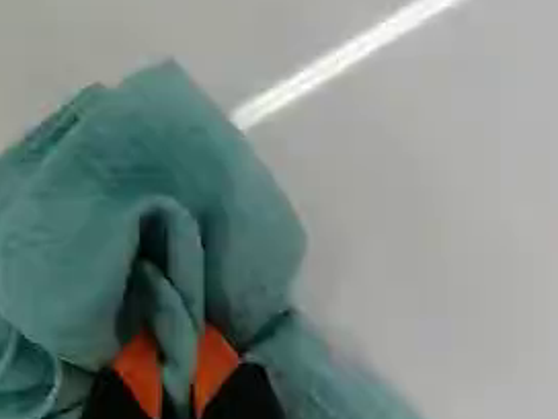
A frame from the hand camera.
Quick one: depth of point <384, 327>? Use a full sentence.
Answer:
Looking through the camera, point <384, 327> is about 8.4 inches away.
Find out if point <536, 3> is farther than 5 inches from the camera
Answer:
yes
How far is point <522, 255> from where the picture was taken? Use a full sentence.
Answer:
From where the picture was taken, point <522, 255> is about 9.0 inches away.
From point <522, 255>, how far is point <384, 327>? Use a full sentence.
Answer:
The distance of point <522, 255> from point <384, 327> is about 2.6 inches.
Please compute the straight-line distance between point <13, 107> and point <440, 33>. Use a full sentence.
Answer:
The estimated distance from point <440, 33> to point <13, 107> is 8.1 inches.
